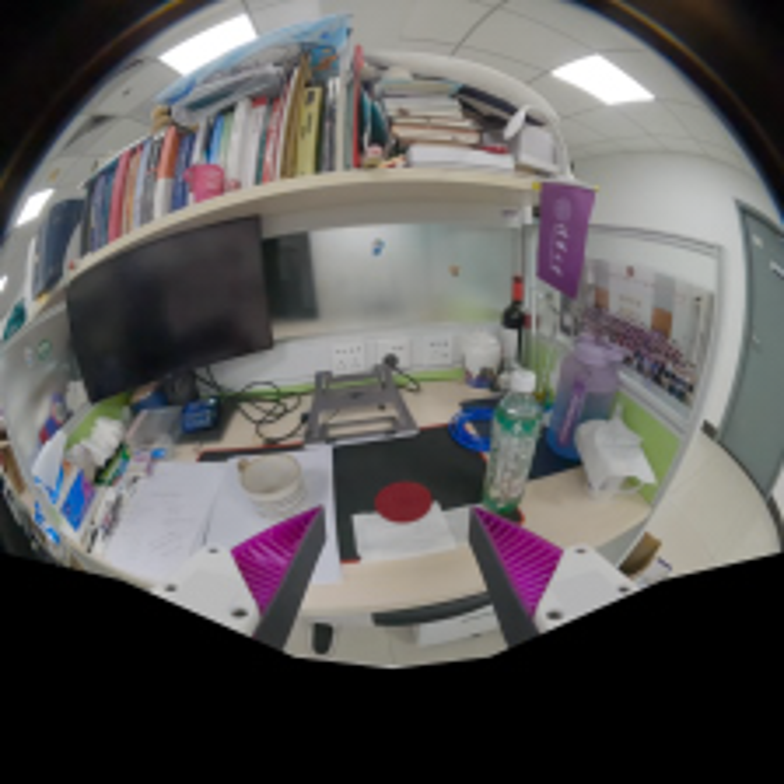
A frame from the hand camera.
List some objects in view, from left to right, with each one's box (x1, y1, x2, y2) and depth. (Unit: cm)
white paper sheet: [105, 462, 228, 581], 38.7 cm
black desk mat: [200, 427, 574, 564], 50.1 cm
white paper sheet: [203, 448, 343, 584], 40.9 cm
white paper sheet: [354, 504, 455, 560], 39.3 cm
red round coaster: [374, 483, 434, 522], 44.6 cm
green plastic bottle: [483, 371, 542, 522], 32.9 cm
dark wine bottle: [500, 276, 525, 368], 70.4 cm
purple banner: [539, 182, 595, 298], 38.0 cm

